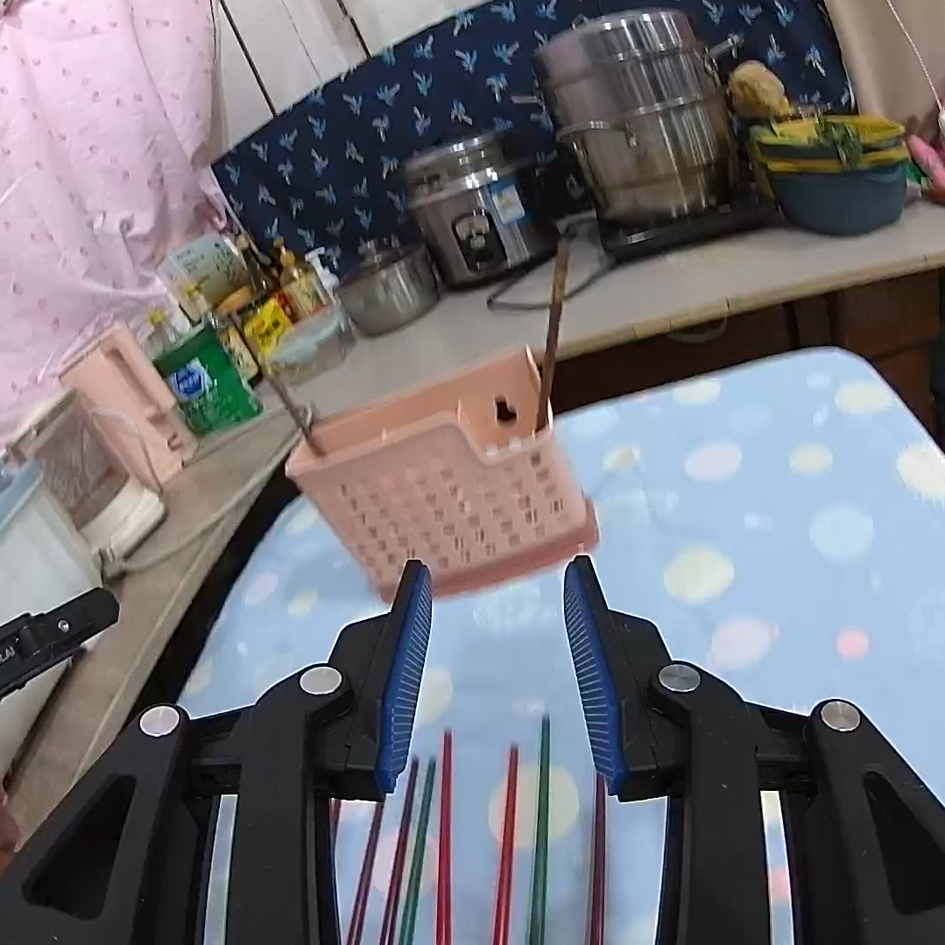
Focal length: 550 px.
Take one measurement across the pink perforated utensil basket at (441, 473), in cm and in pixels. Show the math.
Actual size ≈ 15.8 cm
Opposite edges: (403, 392), (475, 587)
Apparent size = sqrt((475 - 403)^2 + (587 - 392)^2) = 208 px
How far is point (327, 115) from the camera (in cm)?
101.1
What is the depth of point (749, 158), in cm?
76.0
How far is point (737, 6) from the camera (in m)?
0.735
